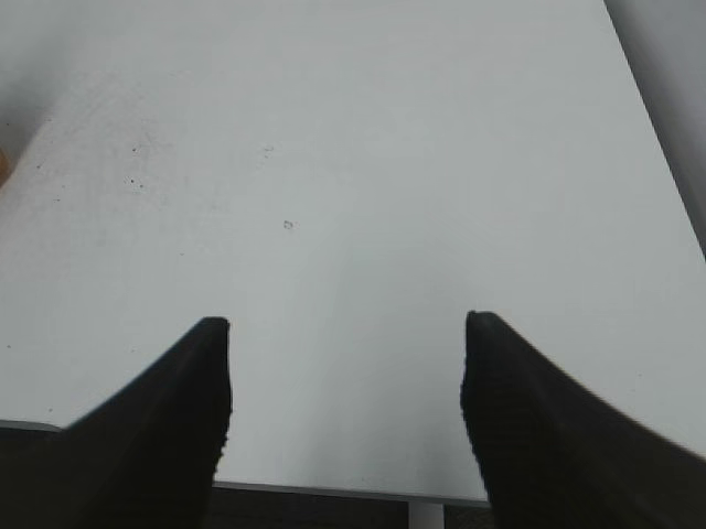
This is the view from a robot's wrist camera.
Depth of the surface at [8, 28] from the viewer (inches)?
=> Approximately 21.2 in
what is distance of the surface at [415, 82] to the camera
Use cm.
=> Approximately 51.0 cm
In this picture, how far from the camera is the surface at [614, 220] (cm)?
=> Approximately 41.6 cm
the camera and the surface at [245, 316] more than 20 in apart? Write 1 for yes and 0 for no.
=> 0
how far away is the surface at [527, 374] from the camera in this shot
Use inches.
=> Approximately 3.6 in
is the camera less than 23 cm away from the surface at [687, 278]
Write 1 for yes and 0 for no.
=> 0
